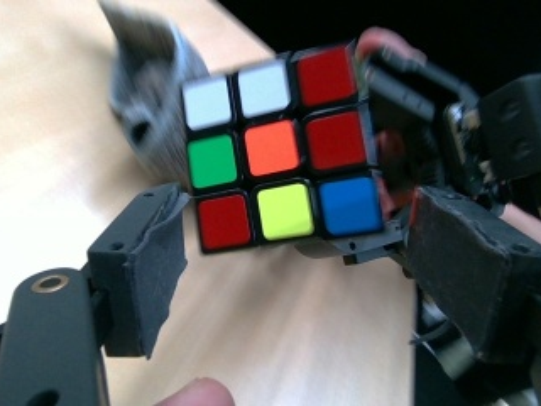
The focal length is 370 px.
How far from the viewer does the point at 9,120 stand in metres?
0.201

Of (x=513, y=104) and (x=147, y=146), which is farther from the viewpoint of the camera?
(x=147, y=146)

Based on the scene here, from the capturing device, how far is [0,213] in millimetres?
167

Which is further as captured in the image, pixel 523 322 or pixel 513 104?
pixel 513 104

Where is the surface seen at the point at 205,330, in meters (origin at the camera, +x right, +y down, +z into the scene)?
(-0.034, 0.067, 0.191)

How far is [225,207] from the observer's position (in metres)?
0.147

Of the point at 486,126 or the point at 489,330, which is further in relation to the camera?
the point at 486,126

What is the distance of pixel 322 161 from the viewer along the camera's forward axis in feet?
0.465

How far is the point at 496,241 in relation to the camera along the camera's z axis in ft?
0.234

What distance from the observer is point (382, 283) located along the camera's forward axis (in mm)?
318

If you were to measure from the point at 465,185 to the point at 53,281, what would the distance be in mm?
178

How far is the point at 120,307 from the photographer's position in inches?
2.80

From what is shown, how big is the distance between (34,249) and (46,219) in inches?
0.73

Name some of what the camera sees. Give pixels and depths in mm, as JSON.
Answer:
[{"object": "cube", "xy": [283, 159], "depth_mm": 144}]

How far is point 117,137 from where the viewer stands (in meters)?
0.242

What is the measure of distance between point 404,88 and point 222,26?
0.375 metres

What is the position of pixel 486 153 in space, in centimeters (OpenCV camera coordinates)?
(10.6, -2.4, 18.2)

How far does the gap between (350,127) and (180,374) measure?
134 mm
